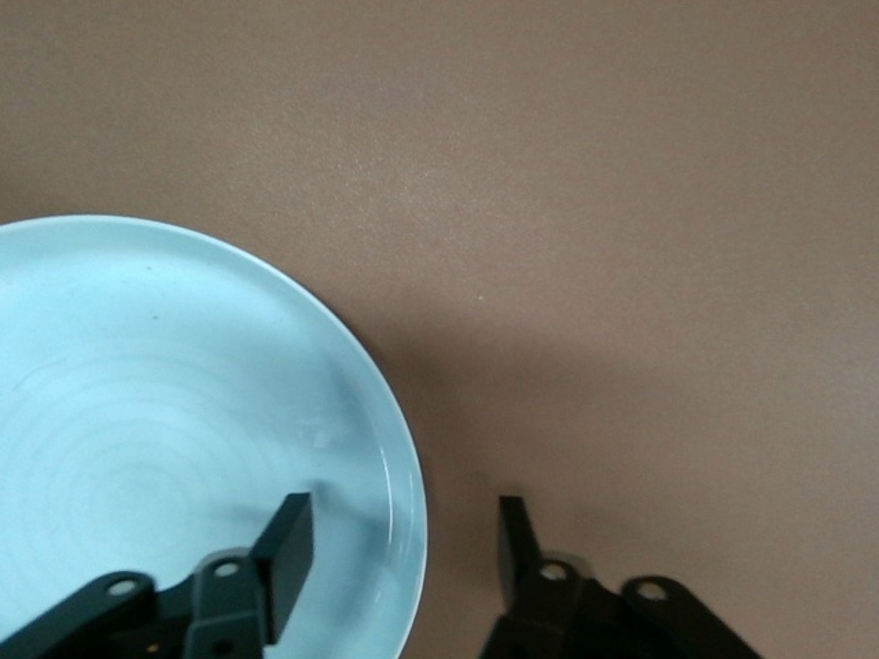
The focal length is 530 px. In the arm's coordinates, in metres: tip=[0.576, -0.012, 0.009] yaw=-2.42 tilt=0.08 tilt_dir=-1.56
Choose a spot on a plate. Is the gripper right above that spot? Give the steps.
Plate: at (181, 387)
Going straight down, the gripper lands at: (407, 524)
Error right in the picture ≈ -0.069 m
Error up in the picture ≈ 0.043 m
Picture right, in the arm's axes = (cos(yaw), sin(yaw)) = (cos(-2.42), sin(-2.42)) = (-0.751, -0.661)
Picture up, in the arm's axes = (-sin(yaw), cos(yaw)) = (0.661, -0.751)
Move = error right · picture right + error up · picture up = -0.069 · (-0.751, -0.661) + 0.043 · (0.661, -0.751) = (0.080, 0.013) m
Target = tip + move = (0.576, -0.012) + (0.080, 0.013) = (0.656, 0.001) m
Distance to move = √(0.080² + 0.013²) = 0.081 m
Lined up (within 0.02 m)? 0.081 ≥ 0.02, so no
